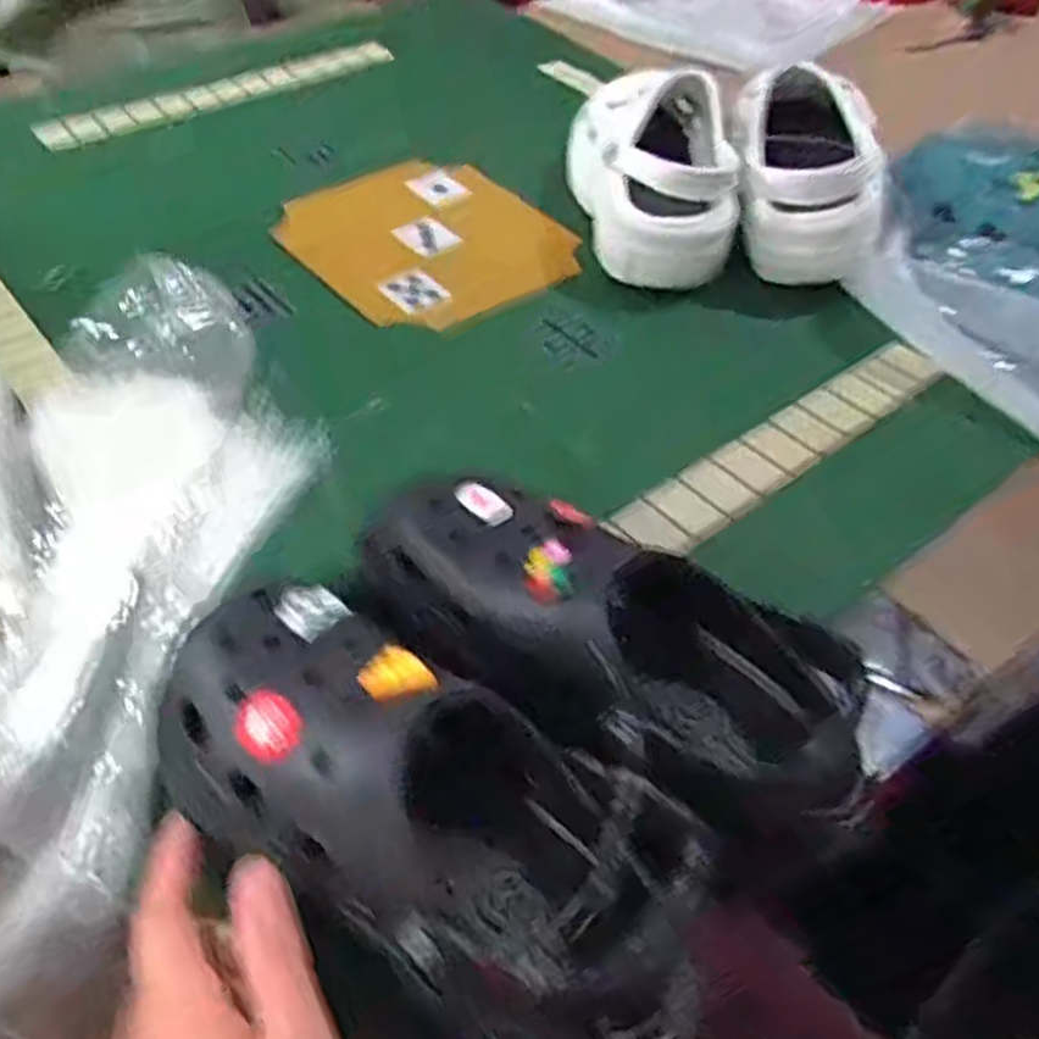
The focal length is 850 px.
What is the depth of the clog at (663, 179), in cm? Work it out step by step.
Edges: (662, 68), (662, 291)
Actual size ≈ 18.1 cm
Size in the image = 291 − 68 = 223 px
Distance from the camera = focal length × actual size ÷ size in the image = 850 × 18.1 ÷ 223 = 69.0 cm
